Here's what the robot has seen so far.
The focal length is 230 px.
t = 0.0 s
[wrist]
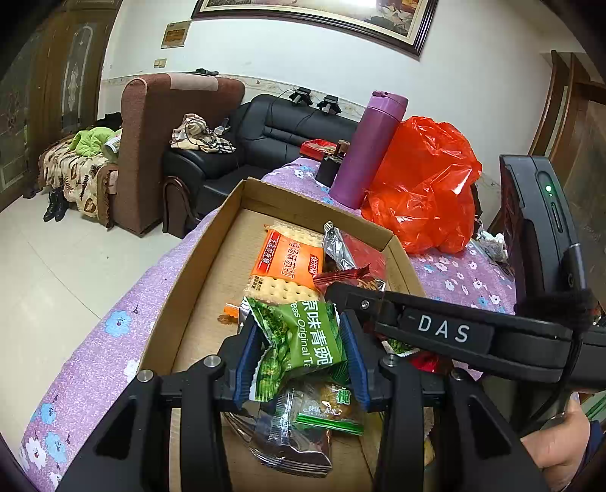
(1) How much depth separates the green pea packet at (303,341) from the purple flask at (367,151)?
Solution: 247 millimeters
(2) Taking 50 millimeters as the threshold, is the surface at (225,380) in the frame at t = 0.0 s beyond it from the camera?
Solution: yes
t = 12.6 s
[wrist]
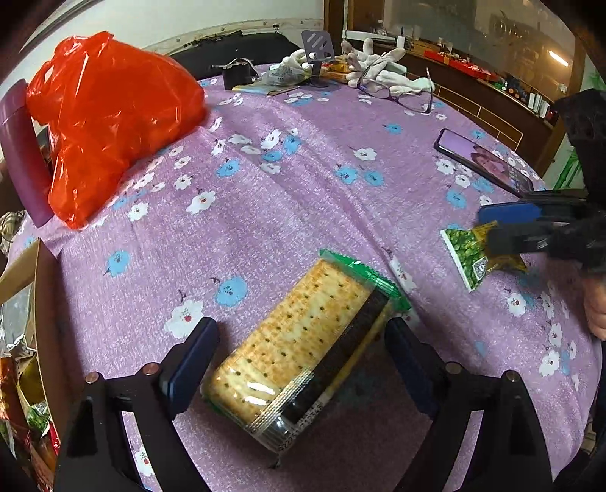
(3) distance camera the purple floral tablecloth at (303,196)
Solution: 173 millimeters
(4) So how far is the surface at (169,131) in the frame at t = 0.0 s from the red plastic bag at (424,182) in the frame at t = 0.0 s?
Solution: 1213 millimeters
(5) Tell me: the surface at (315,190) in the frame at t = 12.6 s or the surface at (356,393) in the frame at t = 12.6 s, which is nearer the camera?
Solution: the surface at (356,393) in the frame at t = 12.6 s
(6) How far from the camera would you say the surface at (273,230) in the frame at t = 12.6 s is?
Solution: 156 millimeters
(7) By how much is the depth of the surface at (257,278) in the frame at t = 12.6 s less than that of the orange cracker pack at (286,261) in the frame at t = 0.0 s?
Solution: 55 millimeters
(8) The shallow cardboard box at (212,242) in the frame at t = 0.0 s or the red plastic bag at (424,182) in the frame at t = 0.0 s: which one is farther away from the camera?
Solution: the red plastic bag
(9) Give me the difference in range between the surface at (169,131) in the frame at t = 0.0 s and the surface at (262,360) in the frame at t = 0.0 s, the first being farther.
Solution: 857 millimeters
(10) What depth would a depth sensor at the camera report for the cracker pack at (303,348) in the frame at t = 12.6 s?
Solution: 93 millimeters
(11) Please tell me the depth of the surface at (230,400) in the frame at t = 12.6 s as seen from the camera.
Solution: 81 millimeters
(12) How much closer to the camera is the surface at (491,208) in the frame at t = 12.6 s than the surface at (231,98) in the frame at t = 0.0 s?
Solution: 1183 millimeters
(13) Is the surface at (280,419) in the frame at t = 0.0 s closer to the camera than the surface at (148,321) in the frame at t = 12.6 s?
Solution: yes
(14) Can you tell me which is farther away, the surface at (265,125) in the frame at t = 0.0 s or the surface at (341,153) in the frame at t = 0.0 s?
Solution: the surface at (265,125) in the frame at t = 0.0 s
